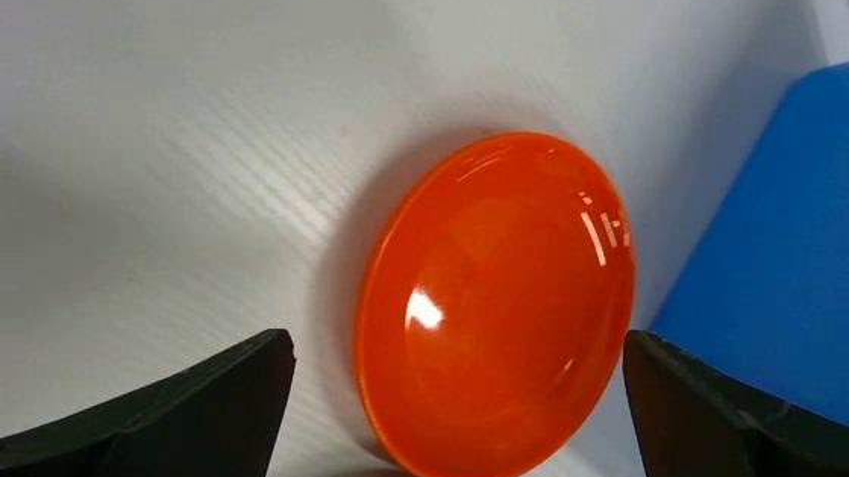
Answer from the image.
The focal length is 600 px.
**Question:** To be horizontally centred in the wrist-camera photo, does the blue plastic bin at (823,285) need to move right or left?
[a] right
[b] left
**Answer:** [b] left

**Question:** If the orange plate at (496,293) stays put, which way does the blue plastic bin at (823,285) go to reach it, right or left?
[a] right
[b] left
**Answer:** [b] left

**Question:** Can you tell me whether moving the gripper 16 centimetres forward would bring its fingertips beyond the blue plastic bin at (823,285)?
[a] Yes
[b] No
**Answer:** [a] Yes

